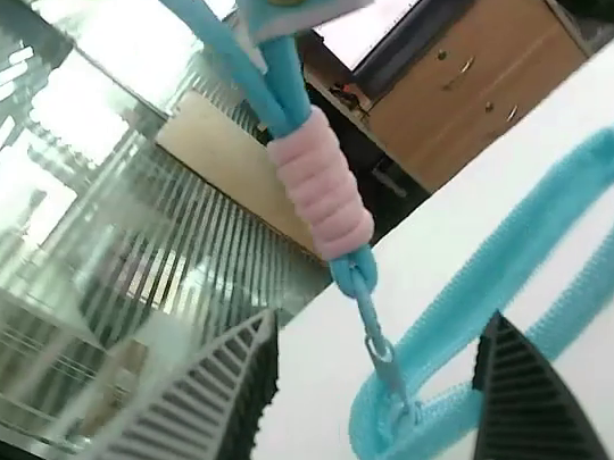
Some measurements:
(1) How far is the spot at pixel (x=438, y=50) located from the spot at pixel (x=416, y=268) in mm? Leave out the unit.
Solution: 822
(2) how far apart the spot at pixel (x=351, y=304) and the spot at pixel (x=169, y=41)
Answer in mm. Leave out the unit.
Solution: 1412
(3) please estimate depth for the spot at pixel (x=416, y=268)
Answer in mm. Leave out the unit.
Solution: 537
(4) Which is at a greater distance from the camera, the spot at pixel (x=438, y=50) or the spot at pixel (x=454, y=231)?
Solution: spot at pixel (x=438, y=50)
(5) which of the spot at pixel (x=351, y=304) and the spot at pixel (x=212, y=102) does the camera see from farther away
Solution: spot at pixel (x=212, y=102)
